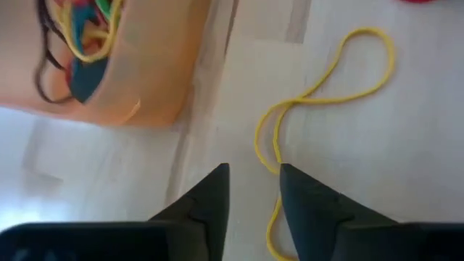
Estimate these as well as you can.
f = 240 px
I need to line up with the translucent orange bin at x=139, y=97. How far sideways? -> left: 4.9 centimeters
